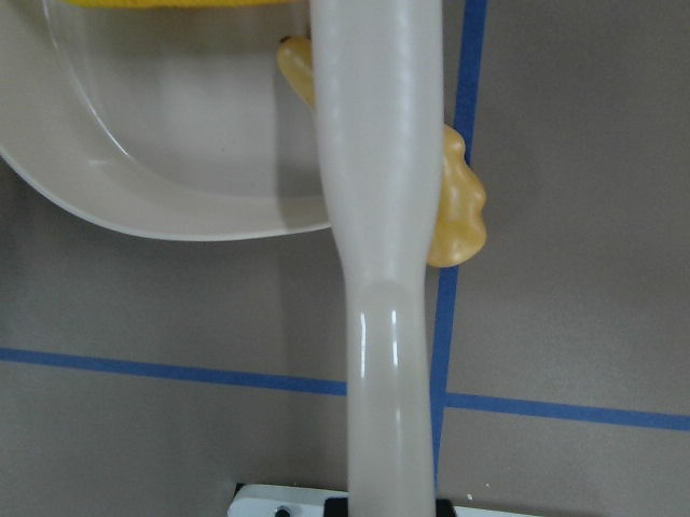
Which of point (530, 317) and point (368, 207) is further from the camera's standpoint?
point (530, 317)

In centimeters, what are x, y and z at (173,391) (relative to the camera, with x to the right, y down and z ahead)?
(-11.3, 8.8, 32.4)

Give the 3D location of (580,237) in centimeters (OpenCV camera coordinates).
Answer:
(12.1, -1.0, 25.7)

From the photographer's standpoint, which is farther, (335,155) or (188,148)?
(188,148)

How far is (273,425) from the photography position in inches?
12.66

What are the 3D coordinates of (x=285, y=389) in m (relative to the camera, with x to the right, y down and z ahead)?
(-0.038, 0.083, 0.312)

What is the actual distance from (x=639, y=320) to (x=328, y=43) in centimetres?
22.6

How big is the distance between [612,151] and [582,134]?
1.7 centimetres

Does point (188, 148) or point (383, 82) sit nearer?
point (383, 82)

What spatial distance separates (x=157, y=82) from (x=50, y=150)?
0.063 meters

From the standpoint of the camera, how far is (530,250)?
0.263 m

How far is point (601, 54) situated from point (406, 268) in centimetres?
16.7

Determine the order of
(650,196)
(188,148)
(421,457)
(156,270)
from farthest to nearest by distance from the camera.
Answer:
(156,270), (188,148), (650,196), (421,457)

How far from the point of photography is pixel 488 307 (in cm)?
27.6

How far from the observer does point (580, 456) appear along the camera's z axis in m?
0.297

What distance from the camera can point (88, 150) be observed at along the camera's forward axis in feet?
0.867

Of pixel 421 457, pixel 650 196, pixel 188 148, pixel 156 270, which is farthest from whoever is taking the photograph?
pixel 156 270

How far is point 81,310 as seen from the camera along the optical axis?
0.315m

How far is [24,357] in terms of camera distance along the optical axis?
0.333 metres

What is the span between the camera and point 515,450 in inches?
11.89

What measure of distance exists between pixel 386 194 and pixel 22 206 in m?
0.261

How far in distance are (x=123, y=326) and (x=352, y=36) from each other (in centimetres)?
24.9

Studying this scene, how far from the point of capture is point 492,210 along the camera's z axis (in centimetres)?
25.9
